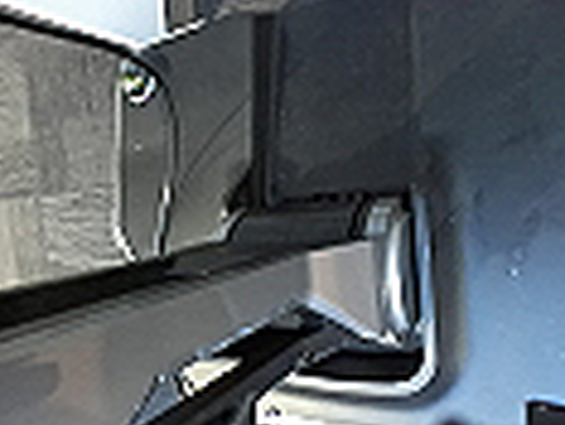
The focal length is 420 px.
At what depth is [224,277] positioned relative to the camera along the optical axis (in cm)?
19.1

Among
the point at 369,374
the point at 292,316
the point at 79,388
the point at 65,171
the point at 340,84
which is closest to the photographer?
the point at 79,388

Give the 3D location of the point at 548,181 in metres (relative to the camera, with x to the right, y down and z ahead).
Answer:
(0.221, -0.026, 0.333)

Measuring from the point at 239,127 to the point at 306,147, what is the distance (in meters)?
0.083

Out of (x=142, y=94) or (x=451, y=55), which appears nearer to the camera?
(x=451, y=55)

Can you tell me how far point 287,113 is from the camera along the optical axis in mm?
502

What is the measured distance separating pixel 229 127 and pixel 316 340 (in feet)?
1.019

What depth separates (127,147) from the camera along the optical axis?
0.592 m

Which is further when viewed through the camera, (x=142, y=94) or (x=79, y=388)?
(x=142, y=94)

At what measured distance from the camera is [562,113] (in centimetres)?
33.0

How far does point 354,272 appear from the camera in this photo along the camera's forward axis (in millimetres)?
285

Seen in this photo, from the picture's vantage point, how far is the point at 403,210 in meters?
0.350

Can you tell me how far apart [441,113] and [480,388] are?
0.248 meters

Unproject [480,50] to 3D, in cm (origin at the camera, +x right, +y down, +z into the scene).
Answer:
(17.7, -14.5, 36.5)

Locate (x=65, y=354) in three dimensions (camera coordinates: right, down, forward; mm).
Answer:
(-64, 42, 130)

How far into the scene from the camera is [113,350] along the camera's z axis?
141 mm

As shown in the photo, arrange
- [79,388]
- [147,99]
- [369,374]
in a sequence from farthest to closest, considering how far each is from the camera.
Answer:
[147,99], [369,374], [79,388]

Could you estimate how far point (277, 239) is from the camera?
0.360 m

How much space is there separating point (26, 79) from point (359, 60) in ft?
3.308

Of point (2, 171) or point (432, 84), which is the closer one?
point (432, 84)

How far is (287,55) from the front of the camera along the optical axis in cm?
51.6

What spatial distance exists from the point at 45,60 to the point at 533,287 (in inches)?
46.26

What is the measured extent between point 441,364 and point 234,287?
26.4cm
